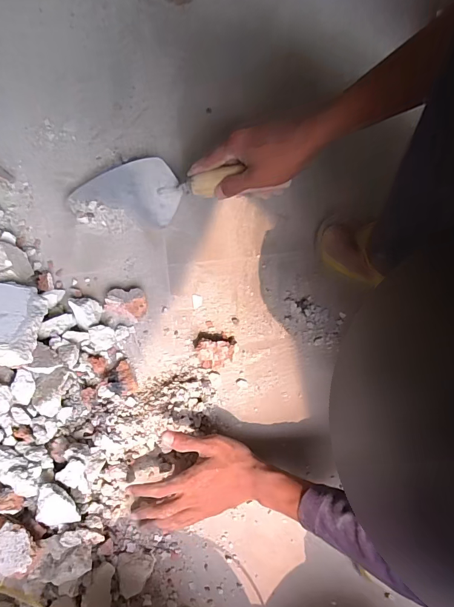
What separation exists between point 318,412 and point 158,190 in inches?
14.40

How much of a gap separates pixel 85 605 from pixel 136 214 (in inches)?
19.65

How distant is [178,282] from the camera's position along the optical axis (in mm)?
541

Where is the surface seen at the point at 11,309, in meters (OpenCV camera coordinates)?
(-0.240, 0.008, 0.402)

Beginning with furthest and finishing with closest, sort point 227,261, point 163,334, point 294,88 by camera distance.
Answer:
point 294,88, point 227,261, point 163,334

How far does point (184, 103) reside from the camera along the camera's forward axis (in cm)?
67.6

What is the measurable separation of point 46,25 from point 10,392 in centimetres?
62.7

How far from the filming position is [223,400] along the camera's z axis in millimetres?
481

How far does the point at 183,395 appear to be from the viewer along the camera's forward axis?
0.459 metres

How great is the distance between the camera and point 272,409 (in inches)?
19.13

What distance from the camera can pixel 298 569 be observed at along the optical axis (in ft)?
1.336

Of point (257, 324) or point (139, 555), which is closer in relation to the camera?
point (139, 555)

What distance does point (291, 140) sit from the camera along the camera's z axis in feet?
1.504

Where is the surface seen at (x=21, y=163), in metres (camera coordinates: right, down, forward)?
(-0.313, -0.202, 0.593)

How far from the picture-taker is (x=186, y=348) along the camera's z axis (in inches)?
19.90

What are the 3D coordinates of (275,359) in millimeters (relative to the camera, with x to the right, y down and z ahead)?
(60, 79, 511)

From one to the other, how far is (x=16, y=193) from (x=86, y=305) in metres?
0.225

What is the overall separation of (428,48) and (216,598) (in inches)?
22.79

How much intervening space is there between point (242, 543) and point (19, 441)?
0.947 feet

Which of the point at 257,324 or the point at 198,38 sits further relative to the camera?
the point at 198,38

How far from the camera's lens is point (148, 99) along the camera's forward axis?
0.666 metres

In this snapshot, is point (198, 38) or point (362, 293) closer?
point (362, 293)

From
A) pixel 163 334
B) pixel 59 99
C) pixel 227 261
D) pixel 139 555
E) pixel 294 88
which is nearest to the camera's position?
pixel 139 555
